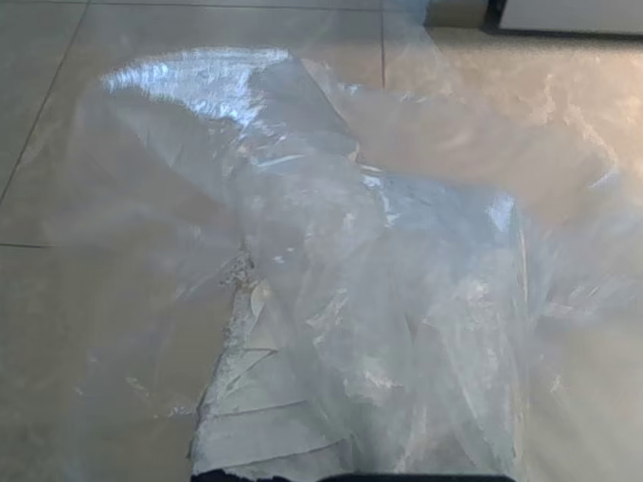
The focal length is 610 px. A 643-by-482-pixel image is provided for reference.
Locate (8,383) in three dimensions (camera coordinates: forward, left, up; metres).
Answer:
(0.766, 0.404, -0.183)

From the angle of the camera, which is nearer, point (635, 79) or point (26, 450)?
point (26, 450)

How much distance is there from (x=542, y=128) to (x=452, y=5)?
311 mm

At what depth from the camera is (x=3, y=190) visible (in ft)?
3.099

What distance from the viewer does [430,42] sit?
1.190 m

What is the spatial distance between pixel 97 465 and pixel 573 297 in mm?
651

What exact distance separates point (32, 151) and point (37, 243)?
0.651 ft

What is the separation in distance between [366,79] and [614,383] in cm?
63.6

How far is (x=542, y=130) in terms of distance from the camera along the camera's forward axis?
1063mm

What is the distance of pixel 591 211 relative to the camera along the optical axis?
96.6 centimetres

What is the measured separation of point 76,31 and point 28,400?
764 millimetres

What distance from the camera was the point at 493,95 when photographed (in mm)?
1108

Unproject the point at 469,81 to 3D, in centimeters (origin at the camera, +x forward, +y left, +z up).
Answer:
(112.6, -26.2, 28.7)

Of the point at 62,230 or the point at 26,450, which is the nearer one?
the point at 26,450

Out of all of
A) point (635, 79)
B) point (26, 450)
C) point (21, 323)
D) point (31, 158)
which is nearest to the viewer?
point (26, 450)

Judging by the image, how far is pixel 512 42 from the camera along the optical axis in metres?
1.199

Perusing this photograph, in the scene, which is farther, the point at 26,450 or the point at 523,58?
the point at 523,58

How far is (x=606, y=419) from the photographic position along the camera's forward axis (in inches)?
30.33

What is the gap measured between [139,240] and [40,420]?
287 millimetres

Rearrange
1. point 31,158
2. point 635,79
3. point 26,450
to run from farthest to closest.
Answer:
point 635,79 > point 31,158 > point 26,450

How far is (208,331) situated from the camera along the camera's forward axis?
0.818m

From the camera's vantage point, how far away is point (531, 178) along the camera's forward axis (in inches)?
39.36

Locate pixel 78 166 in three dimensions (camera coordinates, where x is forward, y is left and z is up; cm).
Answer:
(98.0, 40.2, 12.3)
